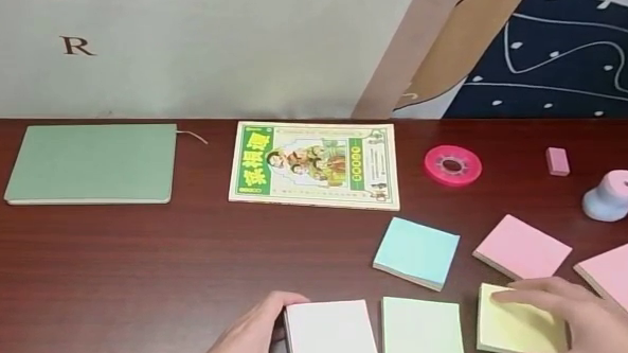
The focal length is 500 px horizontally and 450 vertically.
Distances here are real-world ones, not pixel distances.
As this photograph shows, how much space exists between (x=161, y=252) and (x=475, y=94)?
0.48 m

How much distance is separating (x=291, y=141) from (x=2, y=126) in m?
0.41

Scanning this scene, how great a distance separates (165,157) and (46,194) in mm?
161

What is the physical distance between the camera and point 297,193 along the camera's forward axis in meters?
0.63

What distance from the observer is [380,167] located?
2.196ft

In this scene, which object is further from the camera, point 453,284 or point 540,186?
point 540,186

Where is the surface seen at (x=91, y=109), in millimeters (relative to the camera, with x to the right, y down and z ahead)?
(-309, -105, 664)

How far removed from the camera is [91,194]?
58.4 centimetres

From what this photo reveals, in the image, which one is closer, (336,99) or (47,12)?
(47,12)

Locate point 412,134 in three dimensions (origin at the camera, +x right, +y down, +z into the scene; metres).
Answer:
(0.131, -0.063, 0.732)

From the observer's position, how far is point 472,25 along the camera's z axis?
628 mm

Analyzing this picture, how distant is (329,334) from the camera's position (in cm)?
45.9

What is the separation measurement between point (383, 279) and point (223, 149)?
274 millimetres

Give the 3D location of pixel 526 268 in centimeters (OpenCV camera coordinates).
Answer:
(22.6, 11.2, 58.6)

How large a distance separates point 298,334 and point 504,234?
0.29 meters

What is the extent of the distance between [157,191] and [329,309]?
0.27 m

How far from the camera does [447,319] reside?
21.22 inches

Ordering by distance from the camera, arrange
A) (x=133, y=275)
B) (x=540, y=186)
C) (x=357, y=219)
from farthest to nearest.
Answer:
1. (x=540, y=186)
2. (x=357, y=219)
3. (x=133, y=275)

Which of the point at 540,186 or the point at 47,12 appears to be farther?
the point at 540,186

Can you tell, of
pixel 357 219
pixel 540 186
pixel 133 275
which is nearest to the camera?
pixel 133 275

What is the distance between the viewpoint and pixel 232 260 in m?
0.56

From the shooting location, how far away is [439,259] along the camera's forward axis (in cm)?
58.3

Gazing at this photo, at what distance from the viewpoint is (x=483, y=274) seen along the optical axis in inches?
23.00
